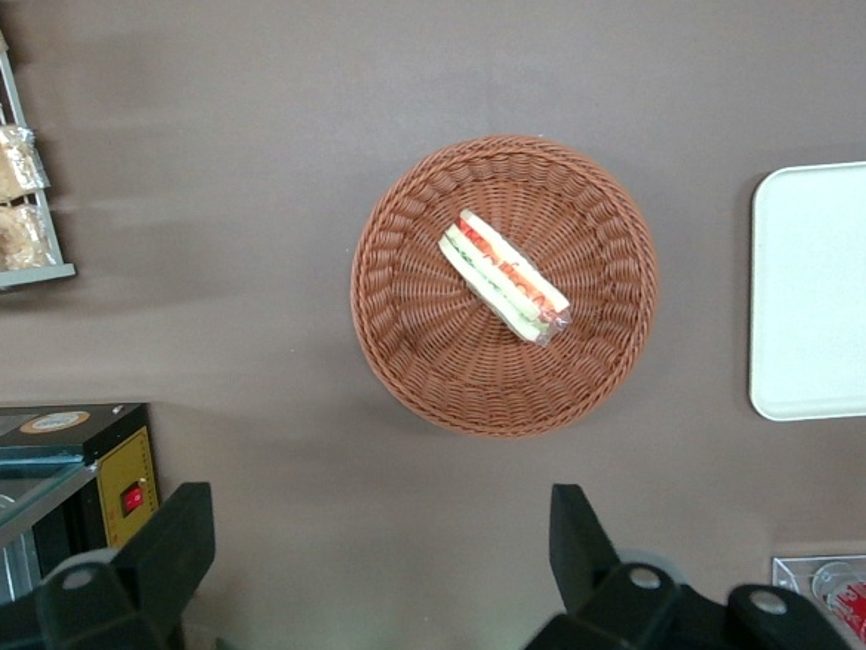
<question>What is the depth gap between the gripper fingertips and the basket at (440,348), along the approach direction only?
[A] 43.7 centimetres
[B] 20.7 centimetres</question>
<answer>[A]</answer>
<question>can u tell if the basket is left or right of gripper
[A] left
[B] right</question>
<answer>[B]</answer>
